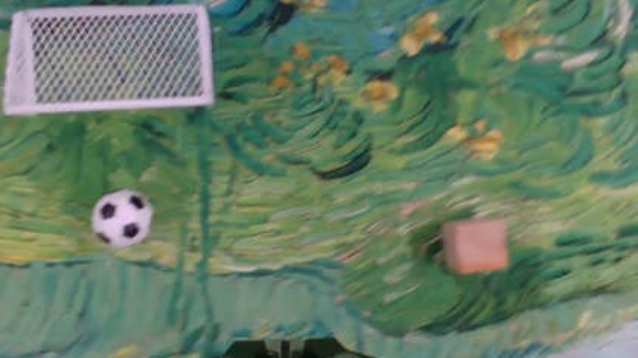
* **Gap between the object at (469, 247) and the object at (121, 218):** 18.5 cm
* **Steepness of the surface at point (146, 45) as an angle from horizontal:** 16°
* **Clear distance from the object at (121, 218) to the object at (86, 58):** 5.1 cm
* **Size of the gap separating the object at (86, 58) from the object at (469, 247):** 16.8 cm
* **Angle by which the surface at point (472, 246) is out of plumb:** 83°
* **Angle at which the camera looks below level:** 83°
